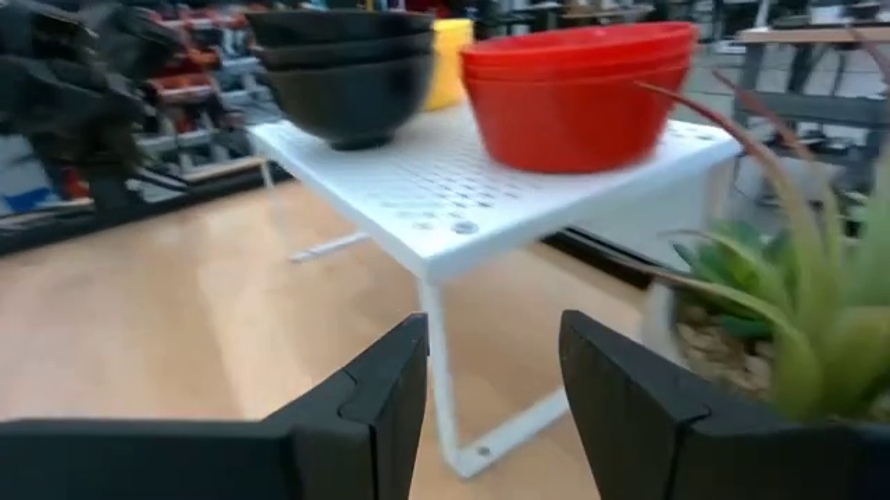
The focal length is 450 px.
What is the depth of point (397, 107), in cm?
27.4
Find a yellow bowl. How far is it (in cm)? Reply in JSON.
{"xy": [452, 28], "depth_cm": 37.1}
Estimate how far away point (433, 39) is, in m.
0.274
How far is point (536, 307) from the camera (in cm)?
36.0
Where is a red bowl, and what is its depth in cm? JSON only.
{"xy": [573, 125], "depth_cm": 20.7}
